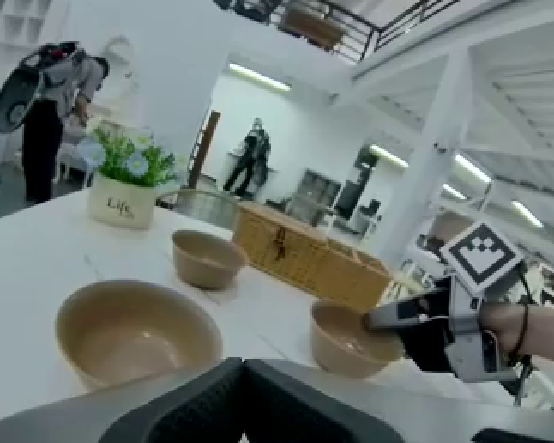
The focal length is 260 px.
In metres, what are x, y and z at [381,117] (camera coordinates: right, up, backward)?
(1.827, 1.781, -4.282)

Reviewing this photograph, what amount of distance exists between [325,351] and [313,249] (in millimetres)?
215

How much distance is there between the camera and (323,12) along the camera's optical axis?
11.824 feet

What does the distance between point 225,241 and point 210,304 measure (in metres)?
0.124

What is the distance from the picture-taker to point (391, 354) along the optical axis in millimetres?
276

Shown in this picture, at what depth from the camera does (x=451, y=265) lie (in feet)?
0.832

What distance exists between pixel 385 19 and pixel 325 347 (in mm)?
5573

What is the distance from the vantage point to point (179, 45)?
2.183 m

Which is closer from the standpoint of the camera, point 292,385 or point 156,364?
point 292,385

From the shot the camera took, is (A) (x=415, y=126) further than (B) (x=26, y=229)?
Yes

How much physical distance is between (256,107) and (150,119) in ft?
8.478

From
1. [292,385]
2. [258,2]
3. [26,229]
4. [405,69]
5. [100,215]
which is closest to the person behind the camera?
[292,385]

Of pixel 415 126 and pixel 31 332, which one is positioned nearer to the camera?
pixel 31 332

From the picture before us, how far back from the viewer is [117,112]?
7.208ft

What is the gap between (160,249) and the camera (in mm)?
385

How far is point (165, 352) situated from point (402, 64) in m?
3.394

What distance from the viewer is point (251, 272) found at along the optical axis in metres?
0.458

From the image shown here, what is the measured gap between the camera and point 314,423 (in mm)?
65

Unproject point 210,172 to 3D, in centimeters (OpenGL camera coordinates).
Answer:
(-122.0, 91.7, -465.0)

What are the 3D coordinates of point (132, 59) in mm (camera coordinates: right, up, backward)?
(-1369, 1639, -2097)

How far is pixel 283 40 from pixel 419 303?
4403 millimetres

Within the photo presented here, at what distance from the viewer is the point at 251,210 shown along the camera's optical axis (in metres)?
0.471

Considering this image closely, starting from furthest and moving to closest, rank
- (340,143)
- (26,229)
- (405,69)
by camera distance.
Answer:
(340,143) > (405,69) > (26,229)
